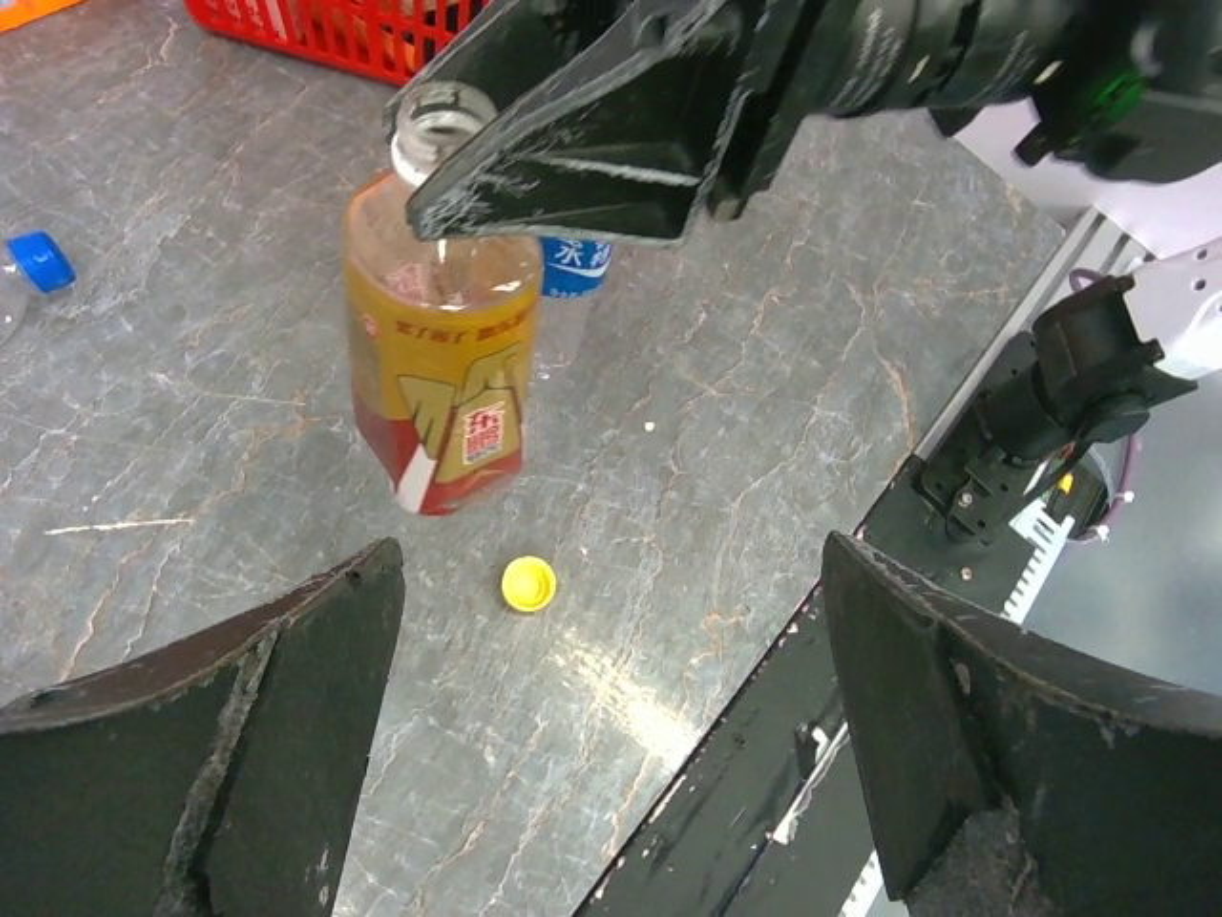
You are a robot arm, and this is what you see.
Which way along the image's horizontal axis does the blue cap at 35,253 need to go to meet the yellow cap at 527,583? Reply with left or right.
Right.
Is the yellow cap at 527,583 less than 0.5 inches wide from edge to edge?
No.
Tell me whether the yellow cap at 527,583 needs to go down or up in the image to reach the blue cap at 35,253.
Up.
